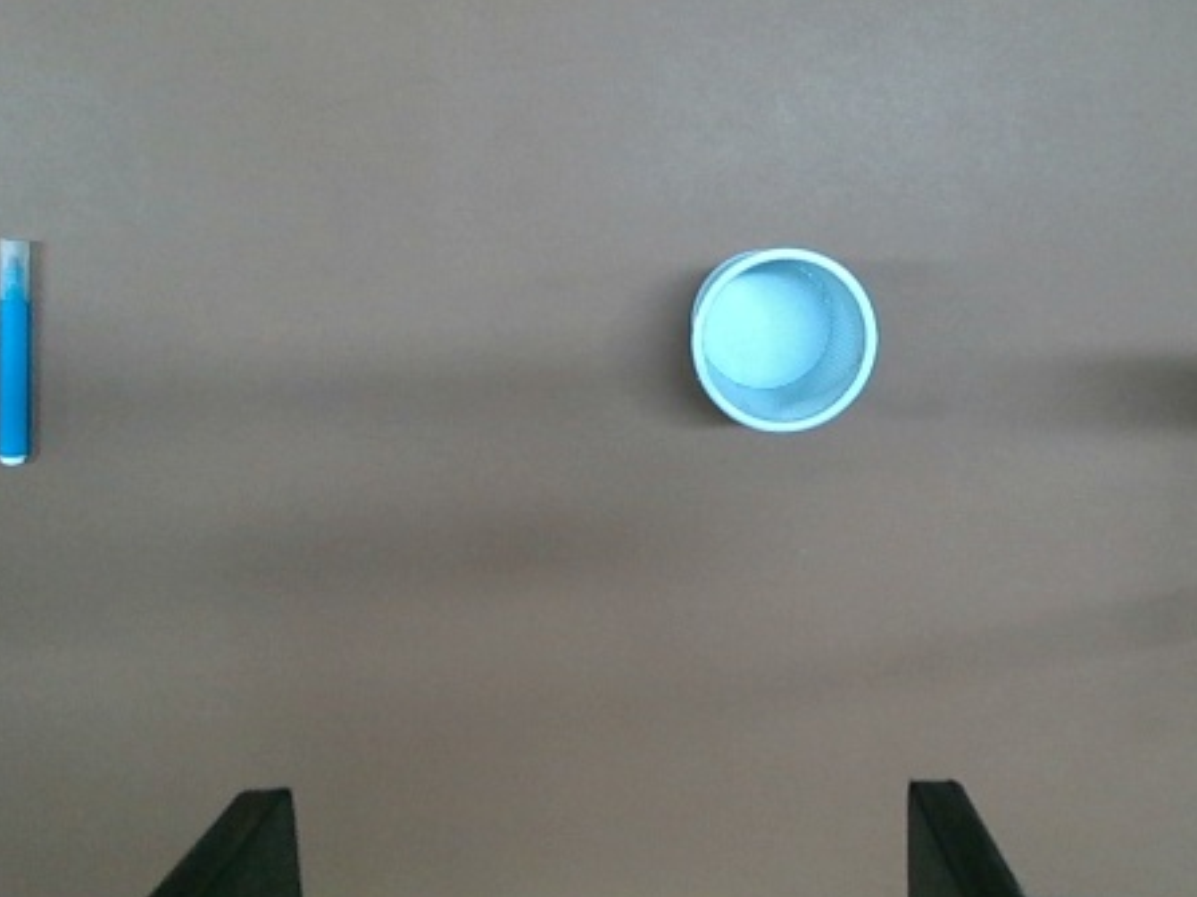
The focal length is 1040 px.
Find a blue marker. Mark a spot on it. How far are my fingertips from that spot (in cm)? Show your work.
Where the fingertips would meet: at (604, 801), depth ~ 16.4 cm
Blue marker: at (14, 253), depth ~ 58.9 cm
Forward = object depth - fingertip depth = 58.9 - 16.4 = 42.5 cm
Right of the fingertips ~ -36.7 cm
Down from the fingertips ~ -15.8 cm
Distance = sqrt(forward**2 + right**2 + down**2) = sqrt(42.5**2 + (-36.7)**2 + (-15.8)**2) = 58.3 cm
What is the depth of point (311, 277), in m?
0.594
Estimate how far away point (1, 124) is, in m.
0.578
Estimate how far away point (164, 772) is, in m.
0.655
